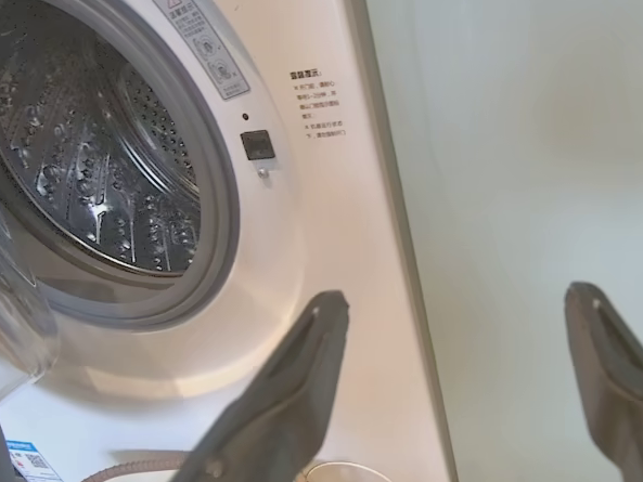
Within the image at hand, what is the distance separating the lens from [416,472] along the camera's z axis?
0.528 m

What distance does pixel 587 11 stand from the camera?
274 millimetres

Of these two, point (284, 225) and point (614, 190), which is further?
point (284, 225)

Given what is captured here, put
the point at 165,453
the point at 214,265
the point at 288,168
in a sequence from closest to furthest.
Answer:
the point at 288,168 → the point at 214,265 → the point at 165,453

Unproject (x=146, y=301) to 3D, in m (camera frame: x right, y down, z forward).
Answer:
(-0.161, 0.057, 0.557)

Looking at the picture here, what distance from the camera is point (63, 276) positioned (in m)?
0.595

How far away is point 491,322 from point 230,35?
28.0cm

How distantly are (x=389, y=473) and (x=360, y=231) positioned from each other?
0.934 feet

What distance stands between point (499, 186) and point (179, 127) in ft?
0.786

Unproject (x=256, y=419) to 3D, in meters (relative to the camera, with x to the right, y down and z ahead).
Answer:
(-0.009, 0.026, 0.081)

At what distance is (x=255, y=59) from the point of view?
0.362 meters

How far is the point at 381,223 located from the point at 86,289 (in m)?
0.339

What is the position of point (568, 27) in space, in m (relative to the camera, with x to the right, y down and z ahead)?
(0.140, -0.125, 0.282)

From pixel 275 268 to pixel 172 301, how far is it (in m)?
0.122

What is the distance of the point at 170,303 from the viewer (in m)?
0.542

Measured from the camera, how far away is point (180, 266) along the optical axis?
56.3 cm

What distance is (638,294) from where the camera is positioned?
34.7cm

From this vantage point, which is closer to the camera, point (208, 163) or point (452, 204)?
point (452, 204)

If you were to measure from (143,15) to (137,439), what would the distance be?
464 mm

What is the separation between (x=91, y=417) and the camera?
0.660 meters

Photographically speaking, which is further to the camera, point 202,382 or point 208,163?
point 202,382

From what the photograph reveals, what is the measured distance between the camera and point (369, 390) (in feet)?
1.602

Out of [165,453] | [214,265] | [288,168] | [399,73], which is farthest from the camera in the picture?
[165,453]
